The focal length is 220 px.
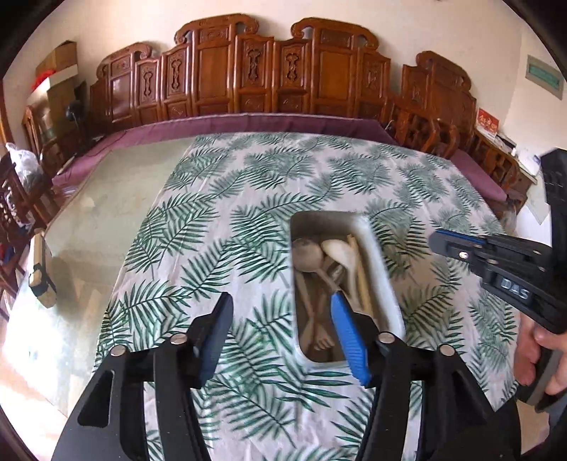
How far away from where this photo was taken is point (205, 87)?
0.996 metres

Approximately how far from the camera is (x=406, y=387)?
0.054 m

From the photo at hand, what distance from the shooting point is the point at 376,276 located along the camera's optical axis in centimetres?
27.9

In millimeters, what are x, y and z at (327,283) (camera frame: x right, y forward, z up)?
(62, 295, -59)

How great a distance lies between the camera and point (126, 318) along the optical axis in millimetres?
242

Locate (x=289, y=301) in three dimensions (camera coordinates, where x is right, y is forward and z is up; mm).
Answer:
(8, 282, -79)

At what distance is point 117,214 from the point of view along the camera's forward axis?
378 millimetres

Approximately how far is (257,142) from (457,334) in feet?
2.141

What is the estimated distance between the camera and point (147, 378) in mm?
65

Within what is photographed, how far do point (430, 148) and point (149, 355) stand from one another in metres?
1.026

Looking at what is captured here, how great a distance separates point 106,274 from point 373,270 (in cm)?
43.3

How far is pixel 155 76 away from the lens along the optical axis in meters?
0.903

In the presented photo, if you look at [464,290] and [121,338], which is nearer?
[121,338]

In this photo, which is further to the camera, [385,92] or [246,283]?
[385,92]

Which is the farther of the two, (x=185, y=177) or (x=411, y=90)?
(x=411, y=90)

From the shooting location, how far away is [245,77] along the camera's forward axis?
0.976 meters

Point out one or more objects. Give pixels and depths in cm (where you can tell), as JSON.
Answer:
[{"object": "white spoon", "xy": [338, 250], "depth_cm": 29.5}, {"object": "glass-topped table", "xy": [106, 199]}, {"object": "tablecloth", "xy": [227, 199], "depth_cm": 40.9}, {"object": "white rectangular tray", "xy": [381, 273], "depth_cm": 26.2}, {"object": "small beige box", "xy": [41, 273]}, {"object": "wooden spoon", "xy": [307, 253], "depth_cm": 29.6}]

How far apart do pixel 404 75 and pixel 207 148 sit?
1.298 m
